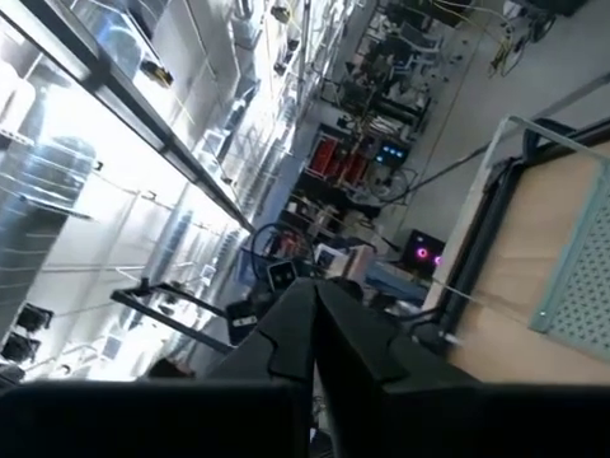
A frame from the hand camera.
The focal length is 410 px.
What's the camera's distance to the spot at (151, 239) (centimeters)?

471 centimeters

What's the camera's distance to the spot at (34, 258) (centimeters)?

267 centimeters

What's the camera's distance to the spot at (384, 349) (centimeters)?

7 centimeters

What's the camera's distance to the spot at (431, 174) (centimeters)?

477 centimeters

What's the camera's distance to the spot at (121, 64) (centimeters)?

249 centimeters

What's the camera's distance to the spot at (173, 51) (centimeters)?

344 centimeters

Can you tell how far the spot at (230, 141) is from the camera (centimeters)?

501 centimeters

